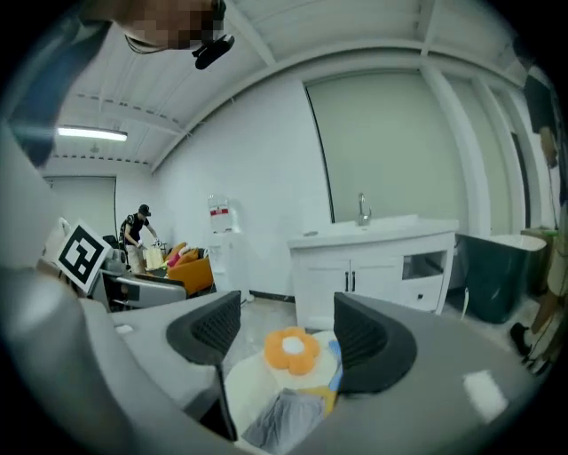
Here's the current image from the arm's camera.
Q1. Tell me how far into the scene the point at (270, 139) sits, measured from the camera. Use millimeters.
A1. 1224 mm.

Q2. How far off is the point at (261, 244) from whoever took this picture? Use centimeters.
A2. 139.4 cm.

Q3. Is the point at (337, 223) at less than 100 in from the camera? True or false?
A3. True.

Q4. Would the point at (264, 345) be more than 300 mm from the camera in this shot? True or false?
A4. True.

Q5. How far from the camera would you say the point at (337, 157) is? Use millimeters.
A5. 1119 mm.

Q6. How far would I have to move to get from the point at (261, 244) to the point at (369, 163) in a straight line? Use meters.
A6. 1.315 m.

